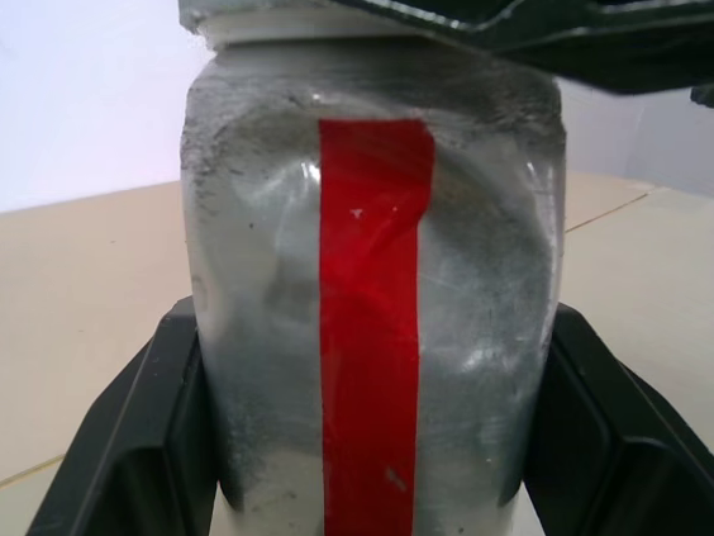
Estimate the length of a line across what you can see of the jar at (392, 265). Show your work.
Real span ≈ 4.5 cm
Endpoints: (192, 269), (559, 263)
Apparent span = sqrt((559 - 192)^2 + (269 - 263)^2) = 367 px
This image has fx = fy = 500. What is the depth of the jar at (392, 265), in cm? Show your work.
Distance = focal length * real span / apparent span = 500 * 4.5 / 367 = 6.1 cm
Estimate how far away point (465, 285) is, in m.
0.058
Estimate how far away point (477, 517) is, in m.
0.070
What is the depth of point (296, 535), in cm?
7.0
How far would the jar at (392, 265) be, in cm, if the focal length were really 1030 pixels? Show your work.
Distance = focal length * real span / apparent span = 1030 * 4.5 / 367 = 12.6 cm
